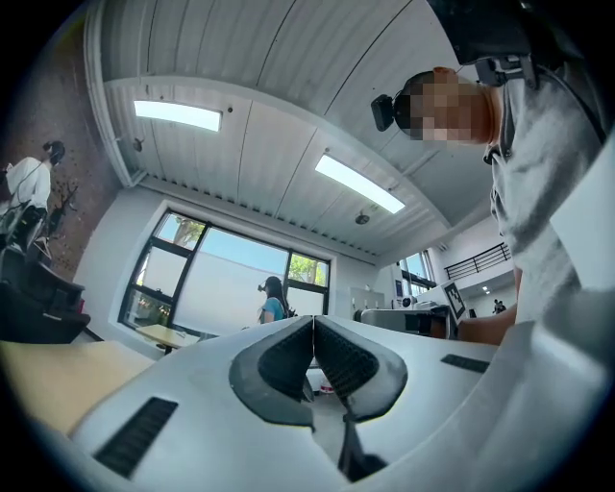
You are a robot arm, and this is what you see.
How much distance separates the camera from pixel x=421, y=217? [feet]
About 7.1 ft
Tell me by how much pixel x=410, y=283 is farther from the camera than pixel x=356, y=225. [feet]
About 5.9 ft
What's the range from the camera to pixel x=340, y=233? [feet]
About 9.6 ft
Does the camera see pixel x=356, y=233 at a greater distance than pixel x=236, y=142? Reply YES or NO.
YES
